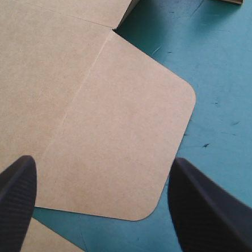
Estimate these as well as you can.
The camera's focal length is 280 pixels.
Operator: Along the approach direction, how far is the box at <4, 64> past the fingertips in cm? Return JSON.
Robot: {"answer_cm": 18.4}
Operator: The box at <4, 64>: how far above or below the gripper axis, as the wrist camera sees it in cm? Return JSON. Use signs: + is down.
Robot: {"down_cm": -0.6}
Operator: How far does the box at <4, 64> sit to either side of the jaws in cm? Return JSON. Positive means right.
Robot: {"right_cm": -10.1}
